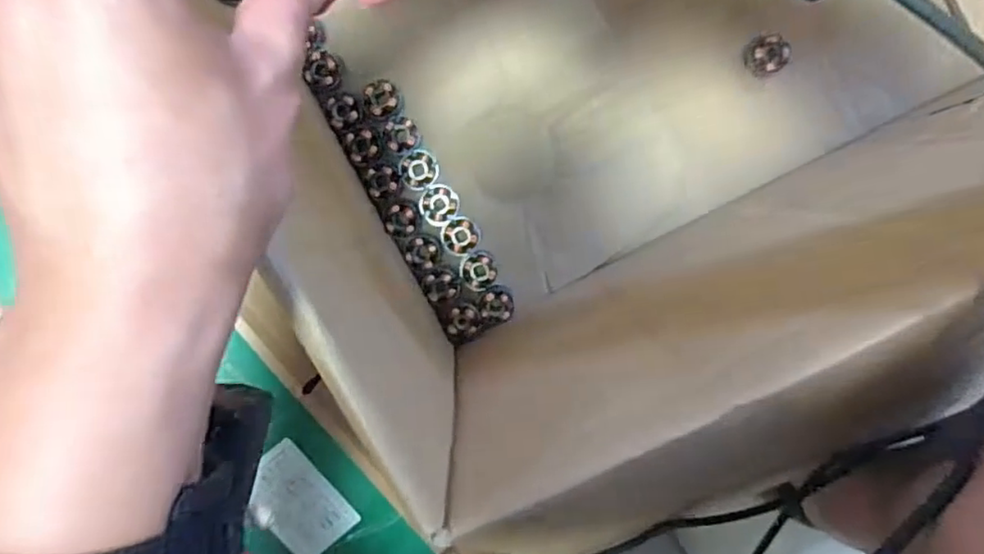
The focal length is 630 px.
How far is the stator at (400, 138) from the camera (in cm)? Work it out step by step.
Edges: (402, 116), (402, 155)
Actual size ~ 3.0 cm
Size in pixels = 155 - 116 = 39 px
Depth = focal length * actual size / size in pixels = 630 * 3.0 / 39 = 48.5 cm
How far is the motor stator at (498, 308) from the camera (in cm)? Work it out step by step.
Edges: (496, 285), (496, 325)
Actual size ~ 3.1 cm
Size in pixels = 325 - 285 = 40 px
Depth = focal length * actual size / size in pixels = 630 * 3.1 / 40 = 48.8 cm
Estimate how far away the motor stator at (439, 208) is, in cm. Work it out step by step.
Edges: (439, 183), (439, 227)
Actual size ~ 3.4 cm
Size in pixels = 227 - 183 = 44 px
Depth = focal length * actual size / size in pixels = 630 * 3.4 / 44 = 48.7 cm
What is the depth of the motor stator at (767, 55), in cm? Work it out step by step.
Edges: (742, 55), (791, 55)
Actual size ~ 3.7 cm
Size in pixels = 791 - 742 = 49 px
Depth = focal length * actual size / size in pixels = 630 * 3.7 / 49 = 47.6 cm
